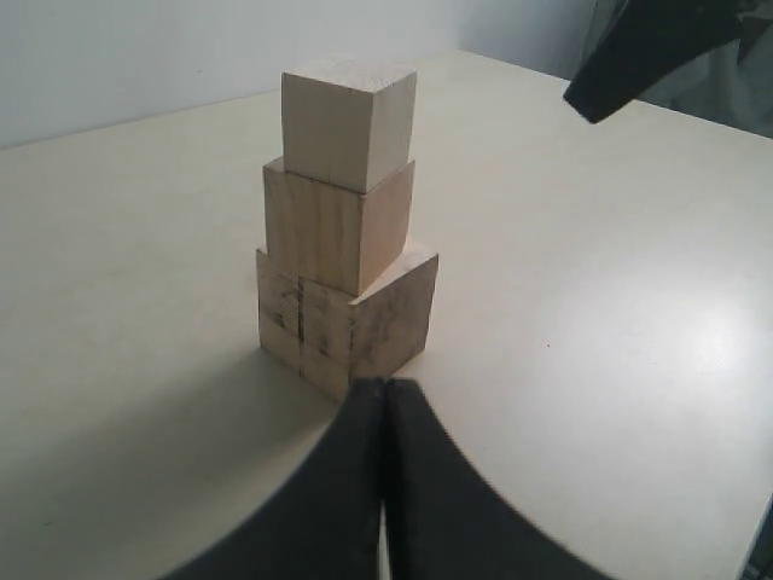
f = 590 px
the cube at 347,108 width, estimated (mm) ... 67
